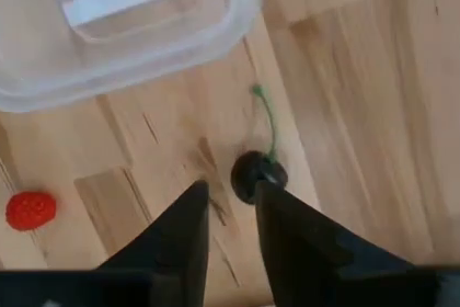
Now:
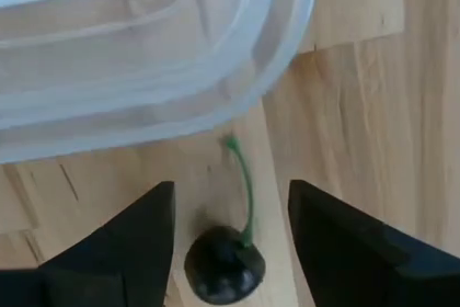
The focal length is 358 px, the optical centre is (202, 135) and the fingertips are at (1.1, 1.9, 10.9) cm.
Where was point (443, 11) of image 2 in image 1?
out of view
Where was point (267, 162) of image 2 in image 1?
[284, 101]
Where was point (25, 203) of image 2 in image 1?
[121, 144]
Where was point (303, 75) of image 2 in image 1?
[303, 37]
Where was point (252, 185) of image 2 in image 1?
[273, 119]
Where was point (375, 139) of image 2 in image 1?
[362, 76]
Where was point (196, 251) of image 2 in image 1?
[237, 170]
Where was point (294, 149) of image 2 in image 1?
[302, 89]
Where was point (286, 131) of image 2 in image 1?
[294, 76]
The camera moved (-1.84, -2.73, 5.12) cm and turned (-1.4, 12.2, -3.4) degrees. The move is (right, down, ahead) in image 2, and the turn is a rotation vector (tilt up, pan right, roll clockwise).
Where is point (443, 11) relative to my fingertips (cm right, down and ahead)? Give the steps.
In image 1: out of view, so can't triangulate
Estimated depth ≈ 10.1 cm
Right of the camera = (x - centre x) * depth / focal length = (443 - 202) * 10.1 / 358 = 6.8 cm
Down from the camera = (y - centre y) * depth / focal length = (11 - 135) * 10.1 / 358 = -3.5 cm
From the fingertips = (right, down, depth) - fingertips = (6.8, -3.5, 10.1) - (1.1, 1.9, 10.9) = (5.7, -5.4, -0.8) cm
Would closing now pinch that exact spot? no
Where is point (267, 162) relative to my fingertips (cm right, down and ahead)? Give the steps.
In image 1: (284, 101)
Lens distortion: small
Without the rotation = (284, 101) rotated by (1.4, -12.2, 3.4) degrees = (209, 96)
Disparity in y = 96 - 162 = -66 px
Pixels from centre = 96 - 135 = -39 px
Depth = (focal length * move down - pixels from centre * move ahead) / disparity = (358 * (-2.73) - (-39) * 5.12) / (-66) = (-977.34 - (-199.68)) / (-66) = -777.66 / (-66) = 11.8 cm
Right of the camera = (x - centre x) * depth / focal length = (267 - 202) * 11.8 / 358 = 2.1 cm
Down from the camera = (y - centre y) * depth / focal length = (162 - 135) * 11.8 / 358 = 0.9 cm
From the fingertips = (right, down, depth) - fingertips = (2.1, 0.9, 11.8) - (1.1, 1.9, 10.9) = (1.0, -1.0, 0.9) cm
Would closing now pinch that exact spot? maybe
